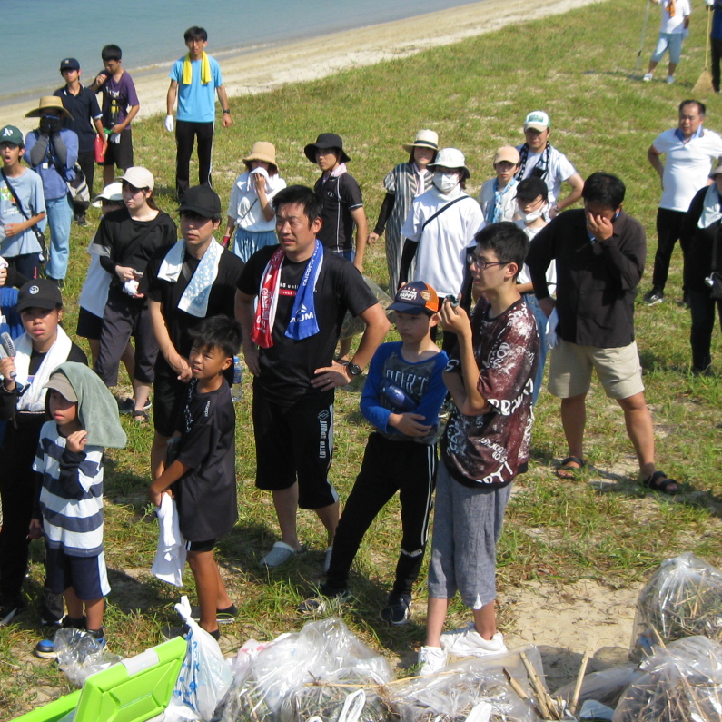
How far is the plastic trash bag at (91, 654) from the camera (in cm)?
484.8
